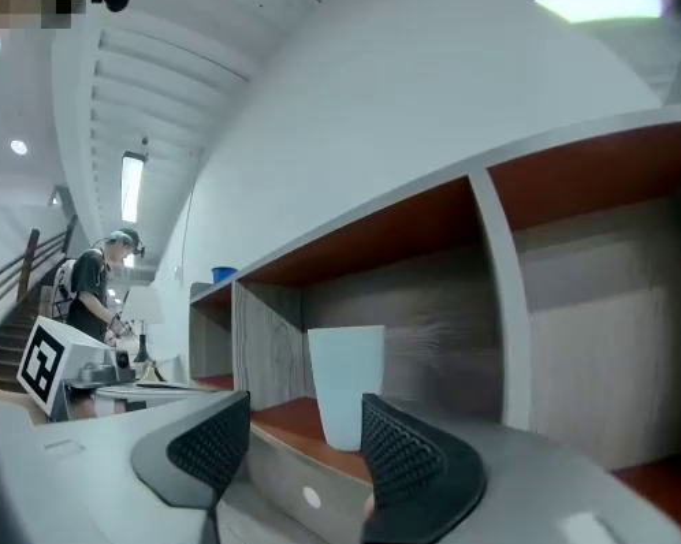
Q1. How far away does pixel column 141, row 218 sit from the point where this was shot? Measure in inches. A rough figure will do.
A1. 83 inches.

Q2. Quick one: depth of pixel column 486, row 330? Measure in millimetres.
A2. 195 millimetres.

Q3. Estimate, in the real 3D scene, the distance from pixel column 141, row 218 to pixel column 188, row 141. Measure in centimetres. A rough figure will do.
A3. 161 centimetres.

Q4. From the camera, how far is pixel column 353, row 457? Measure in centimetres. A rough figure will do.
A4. 15 centimetres.

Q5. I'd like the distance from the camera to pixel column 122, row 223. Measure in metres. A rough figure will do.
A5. 2.05 metres.

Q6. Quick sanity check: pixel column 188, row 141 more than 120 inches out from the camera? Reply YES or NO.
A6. NO.

